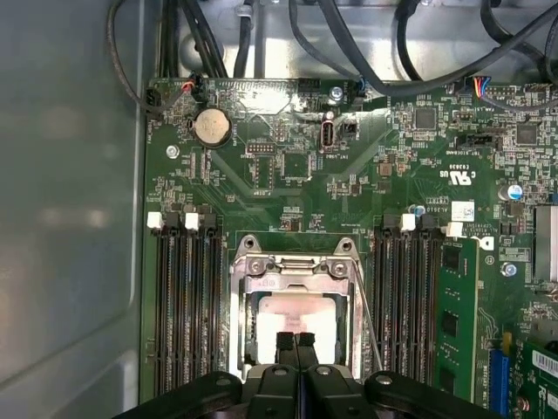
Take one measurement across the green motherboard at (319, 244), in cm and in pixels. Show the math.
Real size ≈ 22.6 cm
Edge pixels: (144, 240), (538, 250)
Size in pixels = √((538 - 144)² + (250 - 240)²) = 394 px
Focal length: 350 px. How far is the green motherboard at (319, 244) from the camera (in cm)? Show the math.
Depth = focal length · real size / size in pixels = 350 · 22.6 / 394 = 20.1 cm
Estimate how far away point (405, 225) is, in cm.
18.0
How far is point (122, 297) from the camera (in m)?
0.184
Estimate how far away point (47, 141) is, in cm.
12.1
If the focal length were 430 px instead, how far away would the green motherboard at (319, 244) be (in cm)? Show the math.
Depth = focal length · real size / size in pixels = 430 · 22.6 / 394 = 24.7 cm
